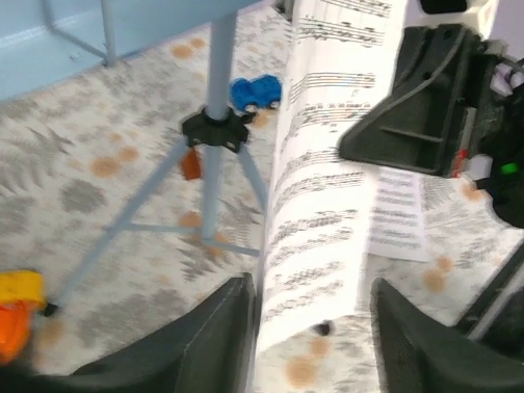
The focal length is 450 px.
<question>The distance from the gripper fingertips to the page at pixel (348, 12) is what? Measure in cm.</question>
<answer>16.1 centimetres</answer>
